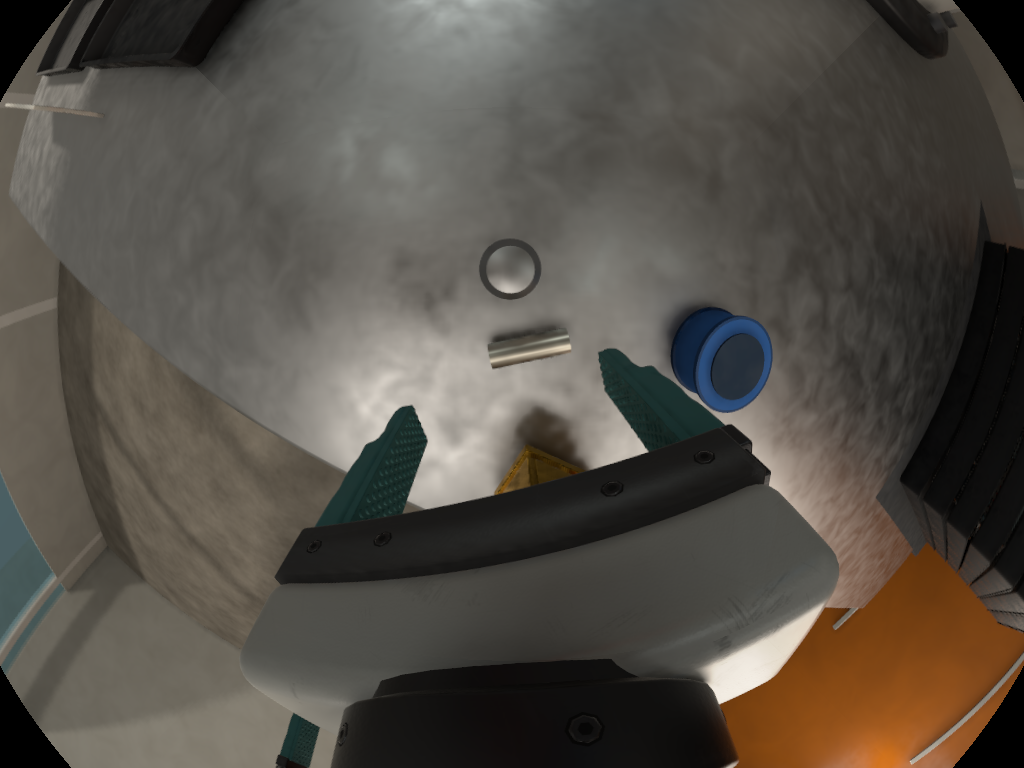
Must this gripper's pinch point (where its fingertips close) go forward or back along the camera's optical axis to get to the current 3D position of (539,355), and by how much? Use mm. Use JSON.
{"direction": "forward", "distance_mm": 158}

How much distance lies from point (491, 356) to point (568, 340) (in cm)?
7.7

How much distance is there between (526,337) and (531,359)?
0.022 m

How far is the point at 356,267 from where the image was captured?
0.329m

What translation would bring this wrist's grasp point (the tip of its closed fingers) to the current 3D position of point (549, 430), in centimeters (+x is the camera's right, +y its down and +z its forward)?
(4.4, 4.6, 21.5)

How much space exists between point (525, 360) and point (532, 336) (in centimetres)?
2.5

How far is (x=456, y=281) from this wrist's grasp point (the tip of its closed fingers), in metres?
0.197

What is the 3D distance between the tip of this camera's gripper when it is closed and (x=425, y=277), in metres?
0.208

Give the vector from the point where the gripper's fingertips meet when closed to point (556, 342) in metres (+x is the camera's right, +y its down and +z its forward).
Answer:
(0.045, -0.048, 0.153)

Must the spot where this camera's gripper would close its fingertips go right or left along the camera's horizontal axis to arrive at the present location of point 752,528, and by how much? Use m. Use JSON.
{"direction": "right", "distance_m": 0.039}

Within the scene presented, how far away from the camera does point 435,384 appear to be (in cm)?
37.7

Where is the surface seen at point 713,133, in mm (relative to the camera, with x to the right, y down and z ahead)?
(227, -283, 281)

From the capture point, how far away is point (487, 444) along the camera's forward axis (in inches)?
15.93

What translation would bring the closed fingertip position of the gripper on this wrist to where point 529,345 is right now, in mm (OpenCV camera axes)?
(18, -45, 154)

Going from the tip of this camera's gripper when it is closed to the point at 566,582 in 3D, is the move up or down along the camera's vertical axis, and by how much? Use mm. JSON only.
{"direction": "down", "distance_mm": 23}

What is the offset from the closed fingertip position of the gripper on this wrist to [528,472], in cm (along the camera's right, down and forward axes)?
(1.8, 8.1, 15.9)

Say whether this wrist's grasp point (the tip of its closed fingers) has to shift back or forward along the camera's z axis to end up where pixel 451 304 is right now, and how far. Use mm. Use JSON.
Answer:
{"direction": "forward", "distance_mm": 162}

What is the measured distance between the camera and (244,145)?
264mm

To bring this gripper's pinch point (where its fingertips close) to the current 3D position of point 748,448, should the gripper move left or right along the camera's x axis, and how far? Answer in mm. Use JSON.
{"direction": "right", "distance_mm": 63}

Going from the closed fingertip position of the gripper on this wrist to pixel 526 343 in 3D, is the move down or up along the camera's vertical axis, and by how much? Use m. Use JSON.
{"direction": "up", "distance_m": 0.047}
